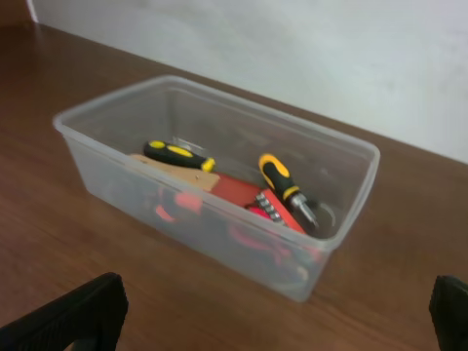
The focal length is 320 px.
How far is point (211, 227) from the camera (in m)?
0.296
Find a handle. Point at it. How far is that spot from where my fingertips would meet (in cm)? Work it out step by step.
Where the fingertips would meet: pixel (277, 290), depth: about 9.5 cm
Handle: pixel (162, 151), depth: about 43.3 cm
Forward = object depth - fingertip depth = 43.3 - 9.5 = 33.8 cm
Right of the fingertips: about -15.8 cm
Down from the fingertips: about -6.6 cm
Distance = sqrt(forward^2 + right^2 + down^2) = sqrt(33.8^2 + (-15.8)^2 + (-6.6)^2) = 37.9 cm
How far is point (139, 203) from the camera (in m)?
0.336
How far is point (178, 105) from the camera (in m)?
0.474
